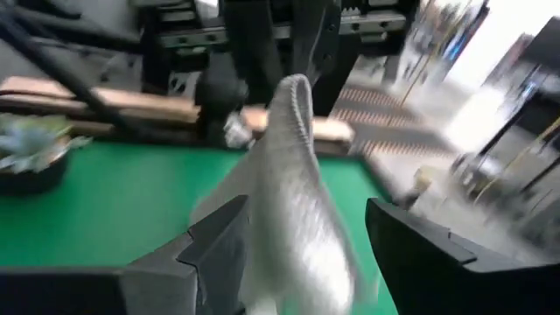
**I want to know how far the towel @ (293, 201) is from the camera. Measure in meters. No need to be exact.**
Roughly 0.12 m.

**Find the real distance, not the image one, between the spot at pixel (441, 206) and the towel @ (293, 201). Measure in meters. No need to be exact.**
Roughly 2.54 m.

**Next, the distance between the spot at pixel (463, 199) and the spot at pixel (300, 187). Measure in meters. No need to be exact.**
Roughly 2.85 m.

